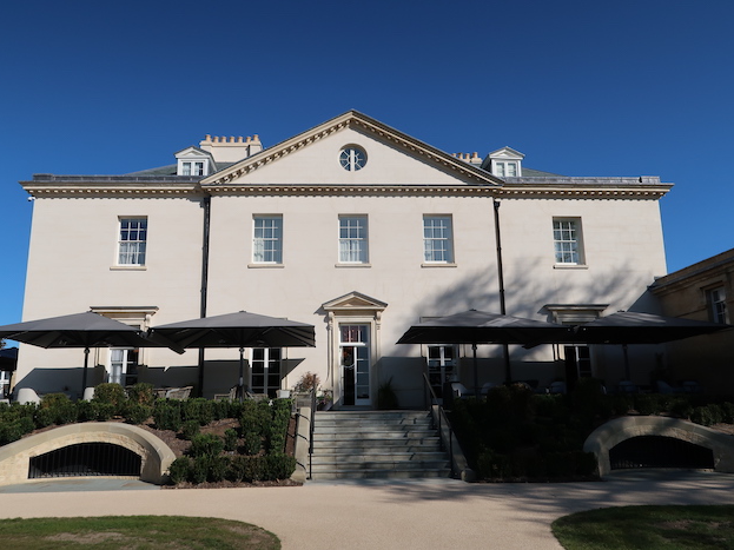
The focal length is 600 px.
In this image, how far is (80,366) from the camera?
1901 centimetres

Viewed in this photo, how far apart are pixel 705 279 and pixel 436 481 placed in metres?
11.9

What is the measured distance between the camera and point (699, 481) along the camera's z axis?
12.0 m

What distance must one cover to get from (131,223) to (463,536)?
16.7 metres

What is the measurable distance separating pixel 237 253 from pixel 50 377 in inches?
279

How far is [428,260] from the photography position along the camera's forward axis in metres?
20.7

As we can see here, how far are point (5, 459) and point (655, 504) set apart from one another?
1266 centimetres

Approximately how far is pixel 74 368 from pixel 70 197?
19.1ft

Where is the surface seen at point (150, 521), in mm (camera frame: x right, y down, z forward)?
(-2988, 3393, 8186)

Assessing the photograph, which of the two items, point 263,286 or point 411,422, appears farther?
point 263,286

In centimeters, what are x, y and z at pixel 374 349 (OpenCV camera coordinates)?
(22, 239, 1932)

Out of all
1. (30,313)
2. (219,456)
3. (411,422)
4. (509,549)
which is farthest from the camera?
(30,313)

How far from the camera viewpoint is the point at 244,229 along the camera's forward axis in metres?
20.2

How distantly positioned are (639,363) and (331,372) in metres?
10.3

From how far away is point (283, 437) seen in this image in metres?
13.4

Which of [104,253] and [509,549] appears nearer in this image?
[509,549]

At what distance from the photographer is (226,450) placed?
13069 millimetres

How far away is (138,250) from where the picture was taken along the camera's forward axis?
20235mm

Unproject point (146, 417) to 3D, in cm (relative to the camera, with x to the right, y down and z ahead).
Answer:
(-530, 342, 1427)

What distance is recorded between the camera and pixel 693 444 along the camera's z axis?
14098mm

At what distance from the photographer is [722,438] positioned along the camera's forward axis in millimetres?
13441

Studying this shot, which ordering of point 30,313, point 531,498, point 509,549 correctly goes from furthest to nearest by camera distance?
point 30,313 > point 531,498 > point 509,549

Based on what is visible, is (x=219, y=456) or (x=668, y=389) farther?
(x=668, y=389)
